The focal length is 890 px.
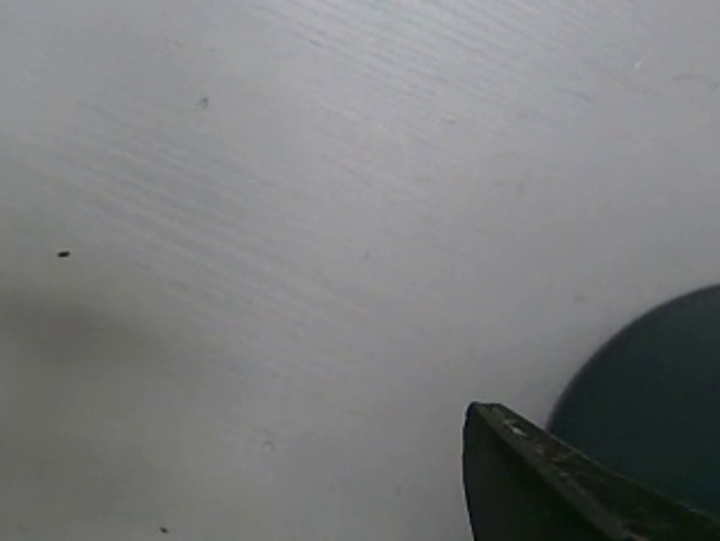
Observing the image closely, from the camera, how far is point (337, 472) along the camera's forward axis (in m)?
0.329

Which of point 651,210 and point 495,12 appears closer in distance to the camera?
point 495,12

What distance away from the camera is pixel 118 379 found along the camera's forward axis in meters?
0.301

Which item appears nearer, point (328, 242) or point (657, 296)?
point (328, 242)

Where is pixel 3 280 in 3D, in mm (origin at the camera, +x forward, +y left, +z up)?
(284, 119, -3)

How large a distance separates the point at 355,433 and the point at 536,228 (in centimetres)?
9.7

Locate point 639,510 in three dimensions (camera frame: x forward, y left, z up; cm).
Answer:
(9.7, -3.0, -2.6)

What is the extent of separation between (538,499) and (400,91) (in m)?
0.206

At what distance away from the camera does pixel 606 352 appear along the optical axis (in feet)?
1.107

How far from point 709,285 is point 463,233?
97 mm

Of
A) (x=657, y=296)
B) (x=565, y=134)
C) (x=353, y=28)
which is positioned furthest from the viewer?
(x=657, y=296)

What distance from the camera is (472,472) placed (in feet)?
0.481

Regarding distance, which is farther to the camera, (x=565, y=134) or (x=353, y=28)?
(x=565, y=134)

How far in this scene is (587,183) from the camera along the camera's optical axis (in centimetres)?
32.0

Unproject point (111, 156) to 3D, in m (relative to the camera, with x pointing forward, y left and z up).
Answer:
(0.282, 0.080, 0.037)

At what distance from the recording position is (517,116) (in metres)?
0.309

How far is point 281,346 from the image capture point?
311 millimetres

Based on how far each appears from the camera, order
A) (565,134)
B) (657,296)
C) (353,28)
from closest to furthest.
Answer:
(353,28) < (565,134) < (657,296)

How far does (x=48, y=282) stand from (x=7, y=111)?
5.7cm

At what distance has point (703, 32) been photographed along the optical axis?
0.315 meters

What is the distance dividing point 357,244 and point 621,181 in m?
0.095

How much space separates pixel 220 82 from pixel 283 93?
0.068 ft

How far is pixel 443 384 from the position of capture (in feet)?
1.079
